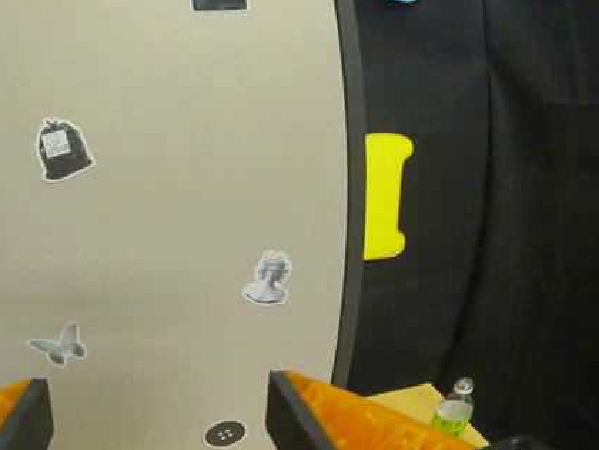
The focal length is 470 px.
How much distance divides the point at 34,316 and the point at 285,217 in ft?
0.75

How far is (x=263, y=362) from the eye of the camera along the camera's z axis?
1.342 feet

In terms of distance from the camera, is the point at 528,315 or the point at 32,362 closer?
the point at 32,362

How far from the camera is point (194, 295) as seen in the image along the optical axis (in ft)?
1.22

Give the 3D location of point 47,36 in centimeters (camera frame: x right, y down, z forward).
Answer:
(-18.1, -16.4, 28.6)

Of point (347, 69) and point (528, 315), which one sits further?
point (528, 315)

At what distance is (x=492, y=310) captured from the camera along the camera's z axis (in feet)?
3.65

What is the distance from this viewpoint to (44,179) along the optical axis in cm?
31.2

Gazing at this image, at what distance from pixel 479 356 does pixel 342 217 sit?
3.181ft

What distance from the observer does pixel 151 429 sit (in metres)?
0.40

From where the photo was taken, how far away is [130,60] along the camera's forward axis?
1.019ft

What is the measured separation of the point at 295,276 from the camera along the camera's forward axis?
1.288 ft

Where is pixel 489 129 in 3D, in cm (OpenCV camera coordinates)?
(47.7, -24.3, 105.5)

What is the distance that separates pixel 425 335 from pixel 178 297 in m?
0.91

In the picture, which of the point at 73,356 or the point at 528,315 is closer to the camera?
the point at 73,356

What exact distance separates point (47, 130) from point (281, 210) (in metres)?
0.20

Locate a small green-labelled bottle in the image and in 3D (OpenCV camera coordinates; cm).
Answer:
(455, 406), at (26.4, 31.8, 65.5)

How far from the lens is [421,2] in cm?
92.7
